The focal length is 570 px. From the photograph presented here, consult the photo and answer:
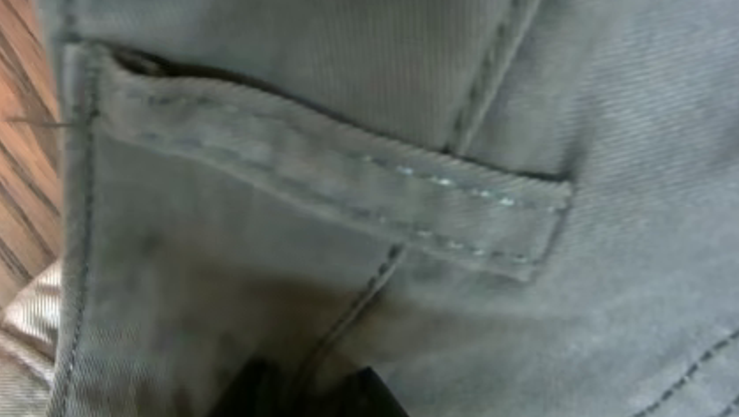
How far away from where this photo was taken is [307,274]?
110 mm

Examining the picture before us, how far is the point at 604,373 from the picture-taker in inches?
5.07

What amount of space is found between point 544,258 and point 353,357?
4.2 centimetres

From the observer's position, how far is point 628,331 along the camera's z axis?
12.8cm

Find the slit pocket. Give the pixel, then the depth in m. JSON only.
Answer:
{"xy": [328, 158], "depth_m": 0.105}

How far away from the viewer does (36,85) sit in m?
0.115

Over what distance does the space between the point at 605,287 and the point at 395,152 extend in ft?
0.173

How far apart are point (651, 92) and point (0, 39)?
134 mm

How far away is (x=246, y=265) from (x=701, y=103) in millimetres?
97

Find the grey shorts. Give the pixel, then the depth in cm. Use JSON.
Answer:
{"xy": [454, 45], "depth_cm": 10.8}

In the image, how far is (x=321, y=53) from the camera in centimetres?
10.6

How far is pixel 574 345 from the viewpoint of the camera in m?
0.124

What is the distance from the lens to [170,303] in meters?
0.104

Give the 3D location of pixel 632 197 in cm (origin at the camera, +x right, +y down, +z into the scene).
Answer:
(5.1, -0.2, 11.8)

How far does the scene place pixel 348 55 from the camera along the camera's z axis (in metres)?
0.106

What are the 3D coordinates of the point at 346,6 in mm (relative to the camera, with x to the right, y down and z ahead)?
(-4, -38, 106)
